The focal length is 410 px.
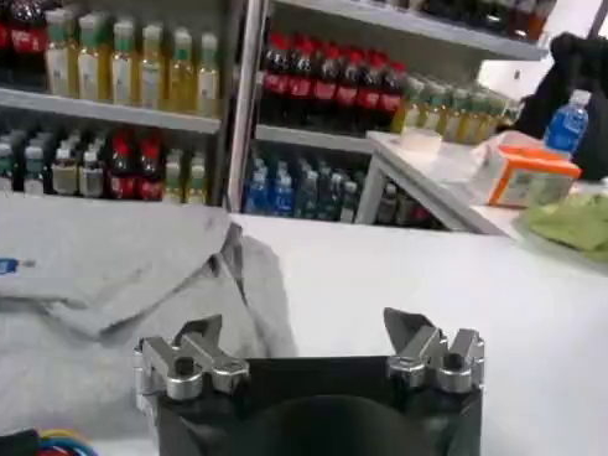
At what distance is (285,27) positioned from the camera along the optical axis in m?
1.336

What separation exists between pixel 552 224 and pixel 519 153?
0.534ft

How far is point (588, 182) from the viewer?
105.4cm

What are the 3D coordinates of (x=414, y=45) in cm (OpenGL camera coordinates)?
(39.8, 66.0, -149.8)

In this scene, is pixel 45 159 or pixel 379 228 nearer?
pixel 379 228

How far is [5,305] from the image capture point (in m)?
0.267

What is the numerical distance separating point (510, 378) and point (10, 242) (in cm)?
41.1

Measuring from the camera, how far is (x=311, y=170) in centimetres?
130.0

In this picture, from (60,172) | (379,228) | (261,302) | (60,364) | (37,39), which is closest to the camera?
(60,364)

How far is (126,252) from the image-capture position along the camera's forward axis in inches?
13.90

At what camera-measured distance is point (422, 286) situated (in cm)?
40.6

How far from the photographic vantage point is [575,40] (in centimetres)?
108.5

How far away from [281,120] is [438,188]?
590 mm

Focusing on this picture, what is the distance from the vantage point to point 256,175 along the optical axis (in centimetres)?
124.9

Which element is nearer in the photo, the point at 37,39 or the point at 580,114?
the point at 580,114

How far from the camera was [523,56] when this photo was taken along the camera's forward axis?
132.8cm

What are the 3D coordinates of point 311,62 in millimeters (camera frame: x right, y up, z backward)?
(20, 465, -1161)

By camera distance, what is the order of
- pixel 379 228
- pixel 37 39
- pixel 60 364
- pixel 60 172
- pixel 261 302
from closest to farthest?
1. pixel 60 364
2. pixel 261 302
3. pixel 379 228
4. pixel 37 39
5. pixel 60 172

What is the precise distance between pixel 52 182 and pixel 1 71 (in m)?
0.292

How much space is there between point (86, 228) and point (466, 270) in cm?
39.3

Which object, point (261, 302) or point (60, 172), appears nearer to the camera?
point (261, 302)

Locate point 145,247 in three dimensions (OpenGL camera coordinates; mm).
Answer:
(-143, -17, -367)

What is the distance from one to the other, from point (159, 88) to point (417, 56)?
3.130ft
